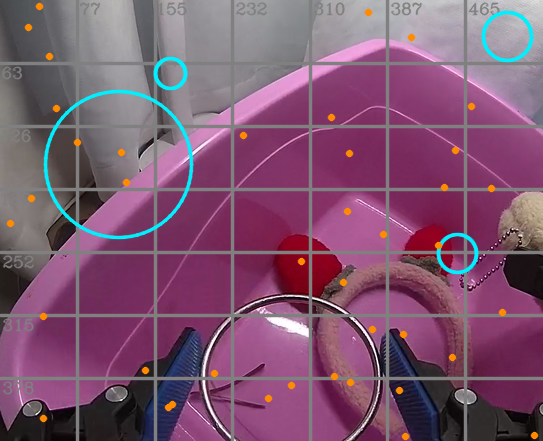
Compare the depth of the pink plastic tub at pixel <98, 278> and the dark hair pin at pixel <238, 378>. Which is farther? The dark hair pin.
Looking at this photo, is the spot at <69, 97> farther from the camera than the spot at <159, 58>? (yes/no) No.
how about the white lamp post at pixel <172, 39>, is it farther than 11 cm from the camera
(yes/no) Yes.
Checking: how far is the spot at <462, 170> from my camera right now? 25.8 cm.
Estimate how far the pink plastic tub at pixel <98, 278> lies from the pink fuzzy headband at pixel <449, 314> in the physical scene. 28.0 cm.
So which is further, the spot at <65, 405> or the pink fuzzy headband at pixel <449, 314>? The pink fuzzy headband at pixel <449, 314>.
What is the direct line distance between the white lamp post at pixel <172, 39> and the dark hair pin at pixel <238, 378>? 31.6 cm.
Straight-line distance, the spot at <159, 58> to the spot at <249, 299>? 25.6 cm.
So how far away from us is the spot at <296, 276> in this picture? 26.8 cm.
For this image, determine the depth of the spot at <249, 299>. 27.1 cm.
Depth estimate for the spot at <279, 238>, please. 26.8 cm.
